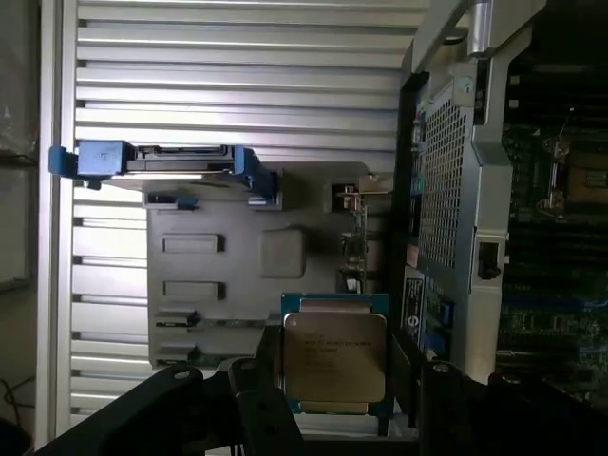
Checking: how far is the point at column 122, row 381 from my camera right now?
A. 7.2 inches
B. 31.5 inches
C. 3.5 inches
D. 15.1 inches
D

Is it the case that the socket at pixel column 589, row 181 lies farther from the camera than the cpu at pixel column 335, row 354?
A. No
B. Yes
B

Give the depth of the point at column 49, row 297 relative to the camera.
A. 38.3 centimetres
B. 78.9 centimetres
A

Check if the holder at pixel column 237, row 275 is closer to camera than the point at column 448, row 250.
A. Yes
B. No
B

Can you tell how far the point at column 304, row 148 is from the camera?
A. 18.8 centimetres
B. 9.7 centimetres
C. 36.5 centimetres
C

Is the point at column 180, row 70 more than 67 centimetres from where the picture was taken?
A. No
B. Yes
A

